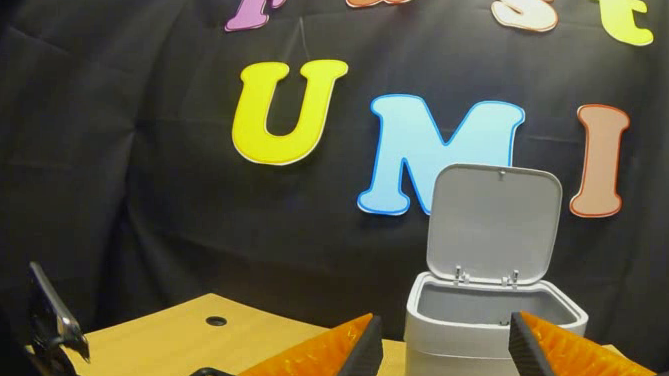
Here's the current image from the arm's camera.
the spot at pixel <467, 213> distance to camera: 42.0 centimeters.
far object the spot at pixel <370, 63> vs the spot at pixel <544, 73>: The spot at pixel <370, 63>.
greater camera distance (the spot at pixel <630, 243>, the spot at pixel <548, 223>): The spot at pixel <630, 243>.
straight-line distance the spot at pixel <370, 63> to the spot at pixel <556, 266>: 70.9 centimeters.
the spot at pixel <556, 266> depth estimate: 57.7 centimeters.
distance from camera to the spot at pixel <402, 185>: 66.4 centimeters.
